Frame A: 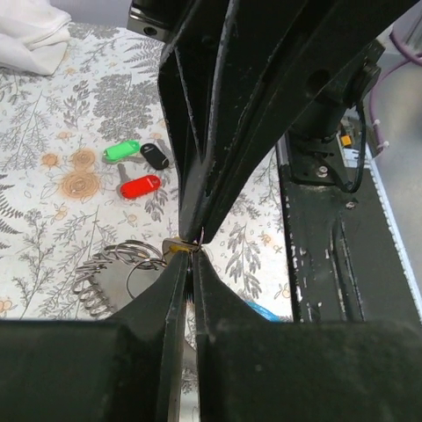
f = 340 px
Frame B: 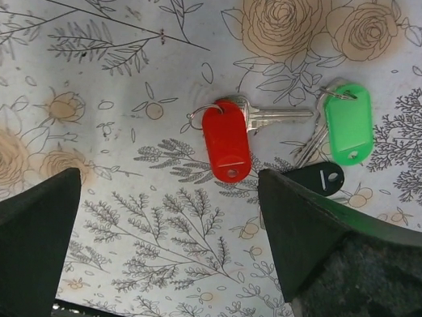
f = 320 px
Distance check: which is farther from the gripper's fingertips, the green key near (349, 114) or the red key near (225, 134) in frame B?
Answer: green key
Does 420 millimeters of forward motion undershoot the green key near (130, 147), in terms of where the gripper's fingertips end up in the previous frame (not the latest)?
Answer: no
